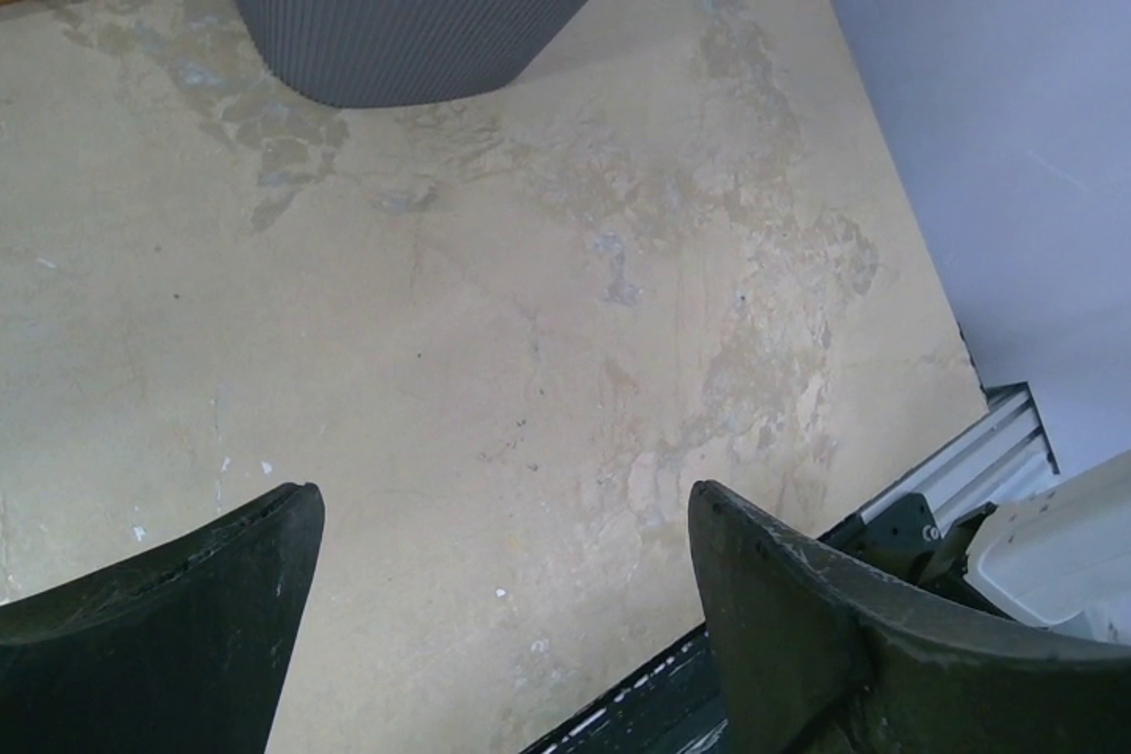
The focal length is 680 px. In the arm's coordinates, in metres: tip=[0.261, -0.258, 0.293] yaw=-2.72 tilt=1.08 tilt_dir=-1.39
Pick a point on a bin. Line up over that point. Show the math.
Bin: at (404, 47)
Going straight down, the gripper lands at: (329, 503)
Gap right in the image ≈ 0.012 m
Gap up in the image ≈ 0.248 m
Image right, in the arm's axes = (cos(yaw), sin(yaw)) = (cos(-2.72), sin(-2.72)) = (-0.912, -0.409)
Image up, in the arm's axes = (-sin(yaw), cos(yaw)) = (0.409, -0.912)
Move = gap right * image right + gap up * image up = 0.012 * (-0.912, -0.409) + 0.248 * (0.409, -0.912) = (0.090, -0.231) m
New position = tip + move = (0.261, -0.258) + (0.090, -0.231) = (0.351, -0.489) m
Length of the move = sqrt(0.090^2 + (-0.231)^2) = 0.248 m
Lined up already (within 0.02 m)? 0.248 >= 0.02, so no
